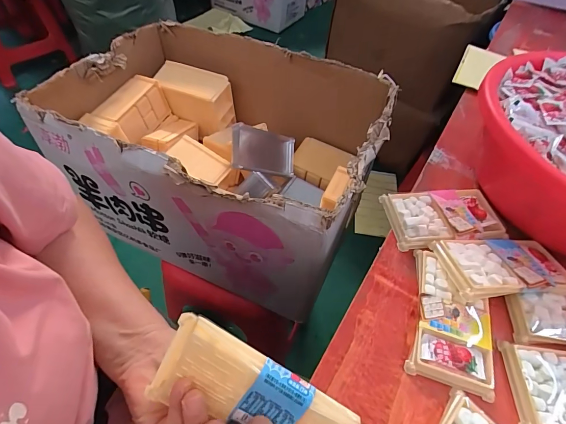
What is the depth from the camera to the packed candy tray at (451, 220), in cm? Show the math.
Edges: (379, 198), (508, 237)
Physical size parallel to the image plane ≈ 16.6 cm
Size in the image = √((508 − 379)² + (237 − 198)²) = 135 px
Focal length ≈ 340 px
Distance from the camera = focal length × physical size / size in the image = 340 × 16.6 / 135 = 41.8 cm
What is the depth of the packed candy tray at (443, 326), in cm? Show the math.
Edges: (414, 251), (493, 401)
Physical size parallel to the image plane ≈ 17.1 cm
Size in the image = √((493 − 414)² + (401 − 251)²) = 170 px
Distance from the camera = focal length × physical size / size in the image = 340 × 17.1 / 170 = 34.2 cm
